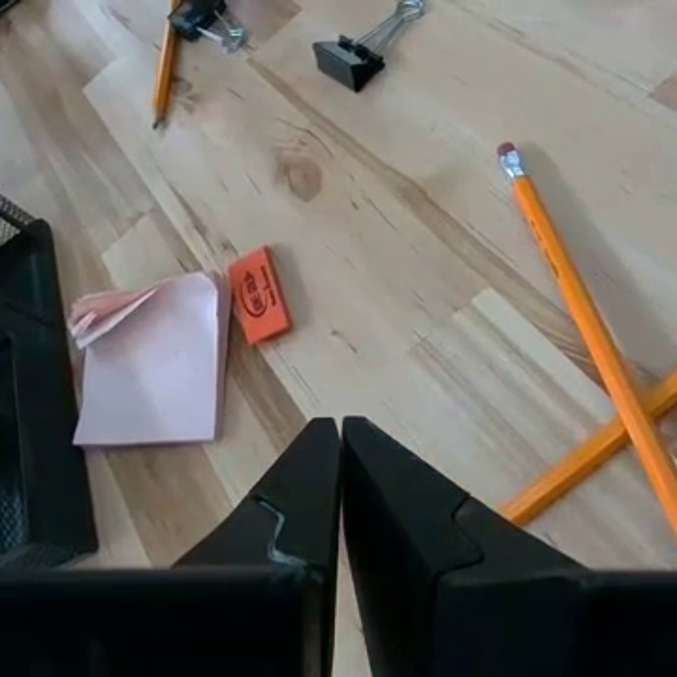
- Would a leftward sideways sweep of the gripper, in the camera's view, be the direction that could clip the pencil at (x=672, y=491)?
A. no B. yes
- A.
- In a horizontally flipped copy of this photo, is the pencil at (x=672, y=491) to the right or left of the binder clip at (x=350, y=59)?
A. right B. left
- B.
